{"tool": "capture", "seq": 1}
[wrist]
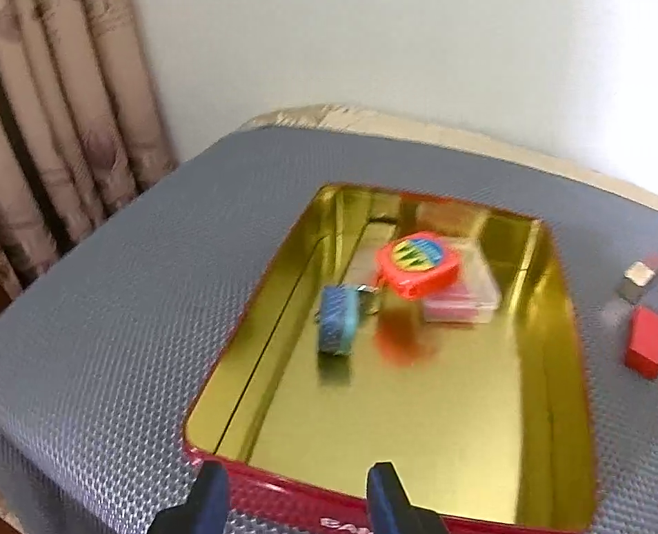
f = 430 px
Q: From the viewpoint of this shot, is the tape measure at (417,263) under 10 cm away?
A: no
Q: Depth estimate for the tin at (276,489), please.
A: About 14.8 cm from the camera.
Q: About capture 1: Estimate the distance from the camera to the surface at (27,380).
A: Looks like 25.2 cm.
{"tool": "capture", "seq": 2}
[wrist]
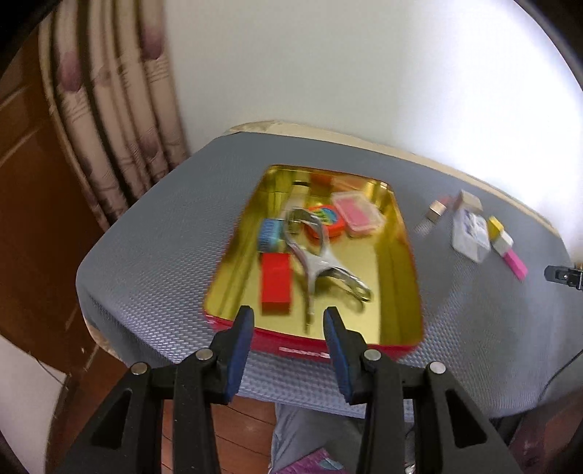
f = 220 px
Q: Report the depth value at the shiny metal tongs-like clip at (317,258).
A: It's about 22.3 cm away.
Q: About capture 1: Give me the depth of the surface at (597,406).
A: About 23.1 cm from the camera.
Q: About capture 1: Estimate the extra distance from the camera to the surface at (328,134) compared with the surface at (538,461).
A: About 38.7 cm.
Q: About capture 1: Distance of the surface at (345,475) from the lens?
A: Roughly 20.2 cm.
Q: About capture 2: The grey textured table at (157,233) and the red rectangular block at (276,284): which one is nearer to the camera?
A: The red rectangular block is nearer the lens.
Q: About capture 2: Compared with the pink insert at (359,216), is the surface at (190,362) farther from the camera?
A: no
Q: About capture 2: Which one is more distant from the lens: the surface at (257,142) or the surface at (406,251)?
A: The surface at (257,142) is further away.
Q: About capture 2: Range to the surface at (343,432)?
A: That's 17.5 cm.
